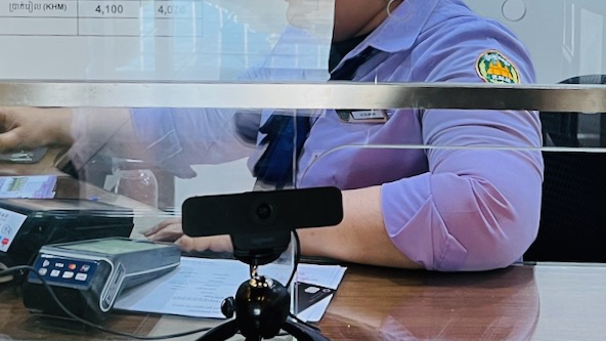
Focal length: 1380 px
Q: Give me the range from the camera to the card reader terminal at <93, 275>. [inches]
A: About 41.7 inches
